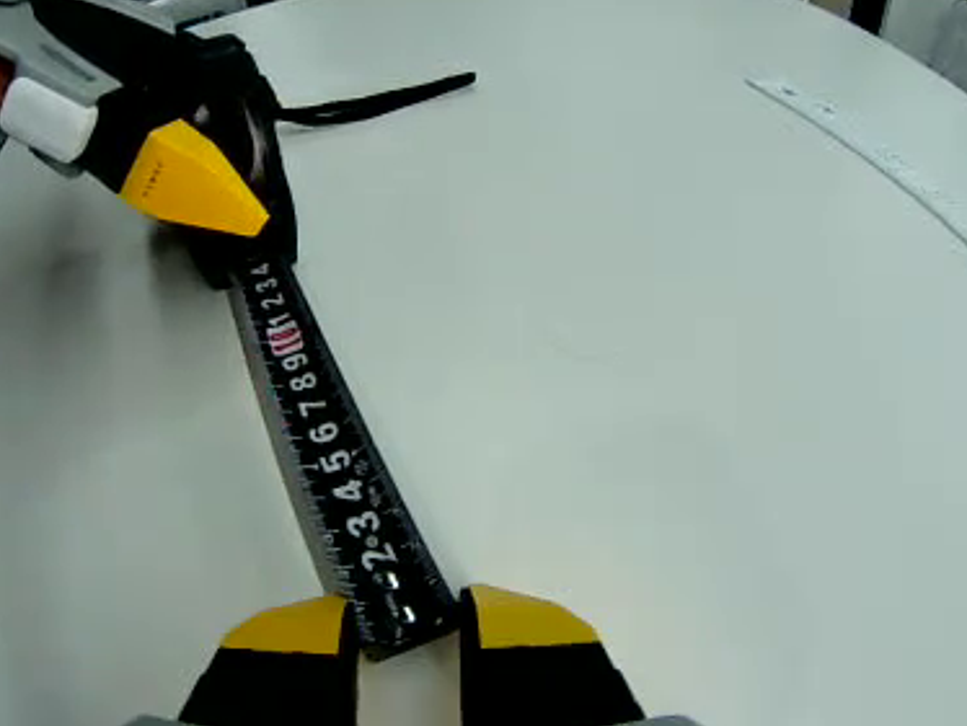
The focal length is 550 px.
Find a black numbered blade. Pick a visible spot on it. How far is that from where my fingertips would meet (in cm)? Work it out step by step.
Where the fingertips would meet: pixel (431, 585), depth ≈ 12.5 cm
Black numbered blade: pixel (373, 561), depth ≈ 11.8 cm
Forward = object depth - fingertip depth = 11.8 - 12.5 = -0.7 cm
Right of the fingertips ≈ -1.4 cm
Down from the fingertips ≈ -1.0 cm
Total distance = √(forward² + right² + down²) = √((-0.7)² + (-1.4)² + (-1.0)²) = 1.9 cm
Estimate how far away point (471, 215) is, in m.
0.224
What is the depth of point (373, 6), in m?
0.478
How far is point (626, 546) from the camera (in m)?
0.129
